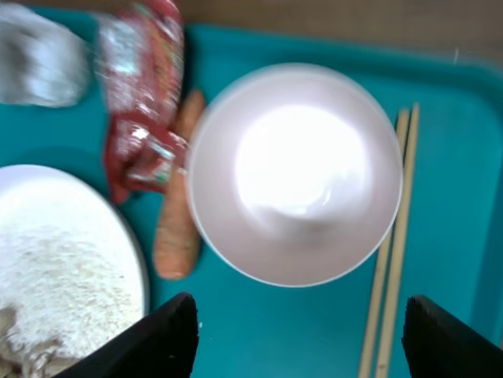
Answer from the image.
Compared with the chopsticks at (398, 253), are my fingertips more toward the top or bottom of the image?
Bottom
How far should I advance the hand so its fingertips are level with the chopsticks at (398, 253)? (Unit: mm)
115
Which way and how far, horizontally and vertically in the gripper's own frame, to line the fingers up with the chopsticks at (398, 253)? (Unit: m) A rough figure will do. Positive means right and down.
0.06, 0.06
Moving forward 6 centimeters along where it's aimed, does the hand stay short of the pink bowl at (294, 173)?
Yes
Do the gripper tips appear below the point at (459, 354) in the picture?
No
